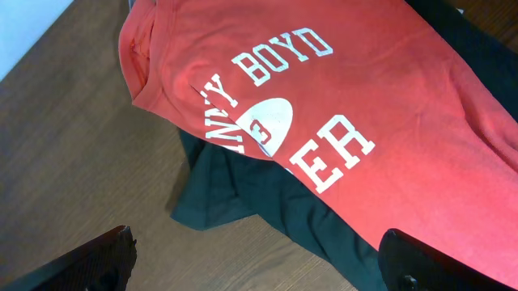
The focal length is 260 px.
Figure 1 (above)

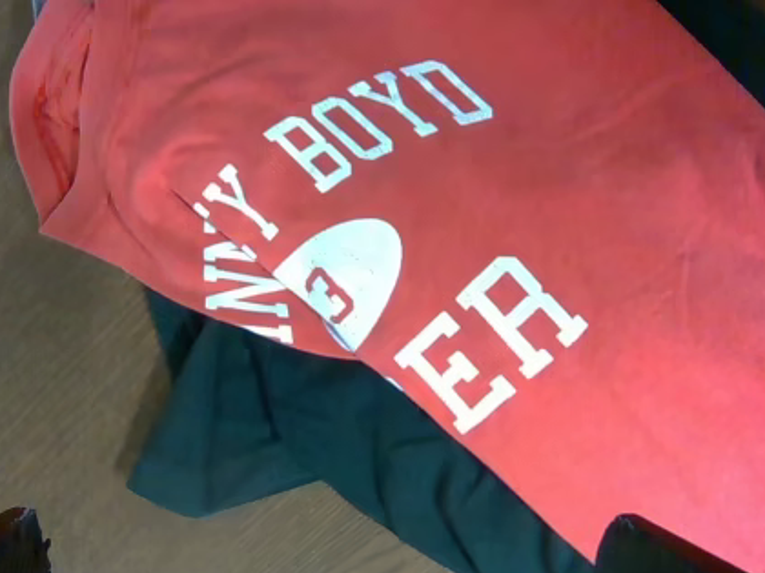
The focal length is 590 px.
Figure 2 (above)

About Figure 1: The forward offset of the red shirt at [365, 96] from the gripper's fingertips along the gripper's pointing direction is 19.5 centimetres.
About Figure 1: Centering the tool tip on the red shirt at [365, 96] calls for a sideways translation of 11.1 centimetres to the right.
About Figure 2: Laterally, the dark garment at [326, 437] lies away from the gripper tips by 0.2 centimetres to the right.
